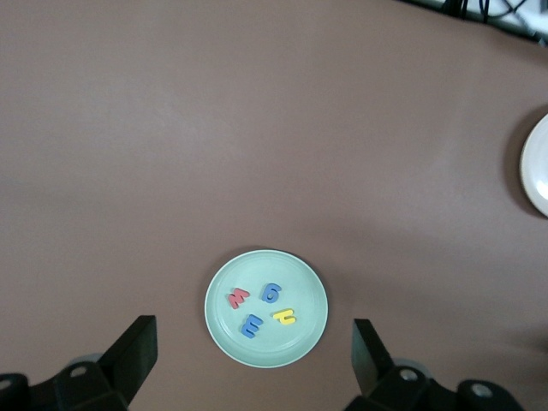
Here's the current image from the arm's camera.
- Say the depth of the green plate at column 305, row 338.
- 55.3 cm
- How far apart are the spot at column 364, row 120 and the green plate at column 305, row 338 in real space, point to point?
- 37.2 cm
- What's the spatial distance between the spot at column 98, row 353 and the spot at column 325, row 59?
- 61.6 cm
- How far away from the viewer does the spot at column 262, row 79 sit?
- 52.5 cm
